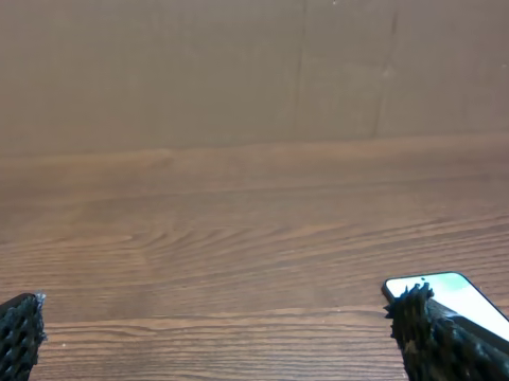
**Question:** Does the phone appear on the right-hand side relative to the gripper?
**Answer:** yes

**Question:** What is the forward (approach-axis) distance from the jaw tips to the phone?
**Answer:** Approximately 15.2 cm.

